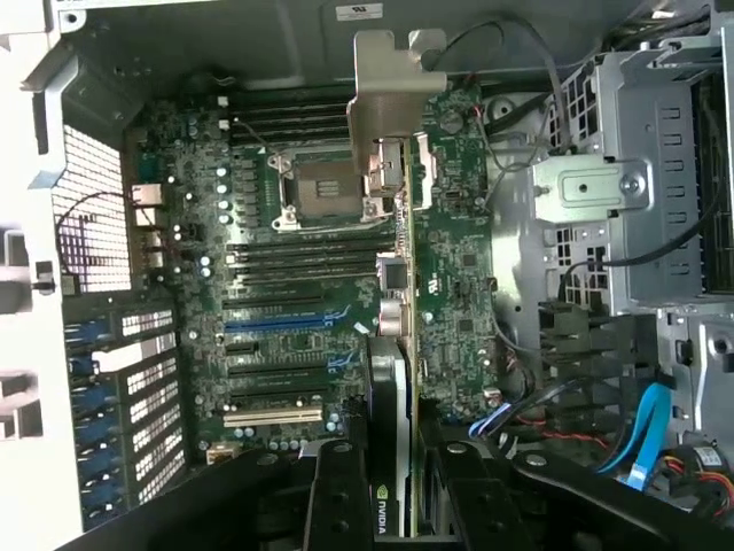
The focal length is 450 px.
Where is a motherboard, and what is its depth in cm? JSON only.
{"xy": [273, 235], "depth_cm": 40.3}
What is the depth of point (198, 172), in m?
0.401
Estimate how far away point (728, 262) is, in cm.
31.7
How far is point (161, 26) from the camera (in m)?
0.284
